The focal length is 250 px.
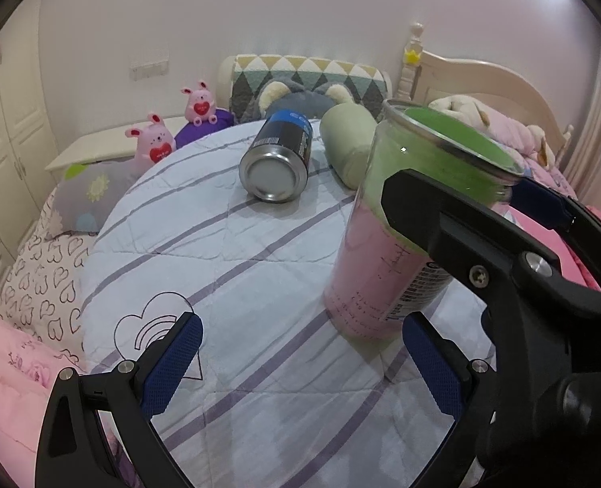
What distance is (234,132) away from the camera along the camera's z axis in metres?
0.350

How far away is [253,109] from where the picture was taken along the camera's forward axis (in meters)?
0.833

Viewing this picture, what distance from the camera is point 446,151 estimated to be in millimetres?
63

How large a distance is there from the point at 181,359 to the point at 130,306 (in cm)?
9.2

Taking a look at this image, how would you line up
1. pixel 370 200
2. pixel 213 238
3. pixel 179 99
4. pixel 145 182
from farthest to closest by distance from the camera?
pixel 179 99
pixel 145 182
pixel 213 238
pixel 370 200

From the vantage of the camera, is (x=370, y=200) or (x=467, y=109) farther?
(x=467, y=109)

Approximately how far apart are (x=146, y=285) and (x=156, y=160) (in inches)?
16.95

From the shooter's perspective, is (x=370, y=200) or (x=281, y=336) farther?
(x=281, y=336)

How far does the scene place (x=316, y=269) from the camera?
0.610ft

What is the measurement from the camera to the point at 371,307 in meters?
0.123

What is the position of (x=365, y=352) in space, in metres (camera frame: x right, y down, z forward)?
(0.041, 0.069, 0.143)

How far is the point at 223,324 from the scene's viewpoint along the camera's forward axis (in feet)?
0.480

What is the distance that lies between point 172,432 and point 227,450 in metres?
0.033

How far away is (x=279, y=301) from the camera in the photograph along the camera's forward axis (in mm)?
164

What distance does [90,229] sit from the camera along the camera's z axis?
0.694m

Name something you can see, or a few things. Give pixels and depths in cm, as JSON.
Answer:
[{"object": "pale green cup", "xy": [349, 148], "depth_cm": 24.1}, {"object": "striped quilt", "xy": [242, 269], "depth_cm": 17.9}]

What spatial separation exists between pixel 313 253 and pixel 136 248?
15.1 cm

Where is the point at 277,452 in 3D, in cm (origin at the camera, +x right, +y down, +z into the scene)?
(-1.2, 11.0, 9.6)
